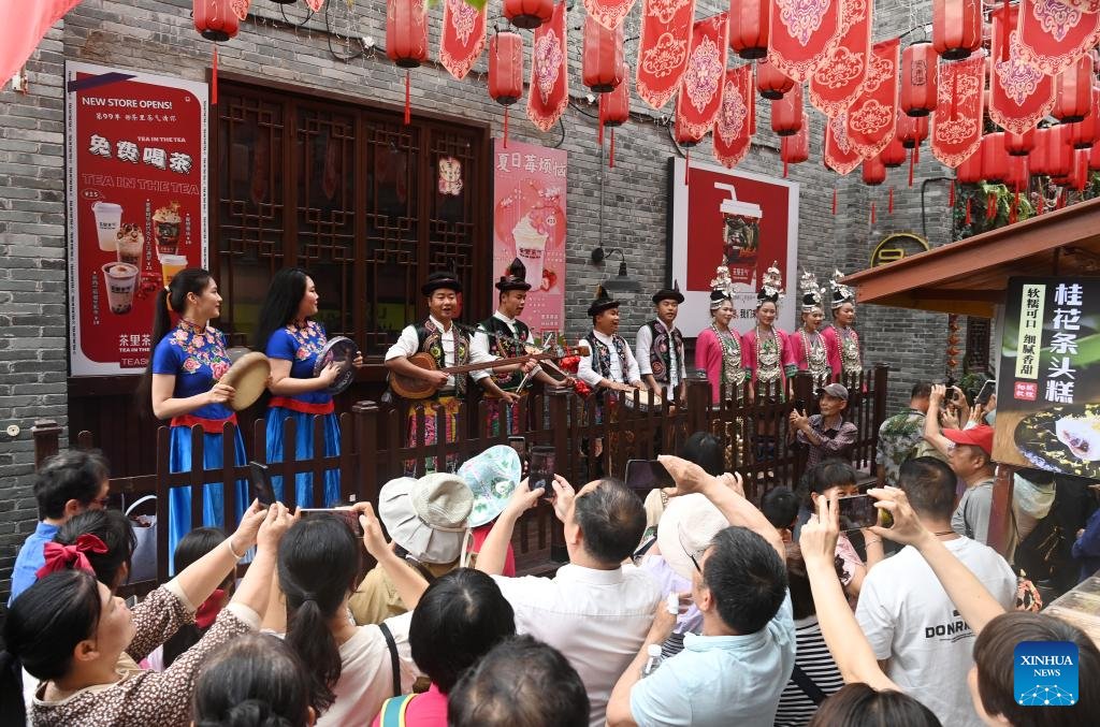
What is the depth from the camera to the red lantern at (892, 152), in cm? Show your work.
Opposite edges: (902, 143), (883, 165)
True size across the line of sight: about 31.0 cm
Apparent size = sqrt((902 - 883)^2 + (165 - 143)^2) = 29 px
Focal length: about 830 px
Depth = focal length * true size / apparent size = 830 * 31.0 / 29 = 887.2 cm
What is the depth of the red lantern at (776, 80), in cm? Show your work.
Opposite edges: (757, 63), (790, 90)
True size across the line of sight: about 31.6 cm
Apparent size = sqrt((790 - 757)^2 + (90 - 63)^2) = 43 px
Depth = focal length * true size / apparent size = 830 * 31.6 / 43 = 610.0 cm
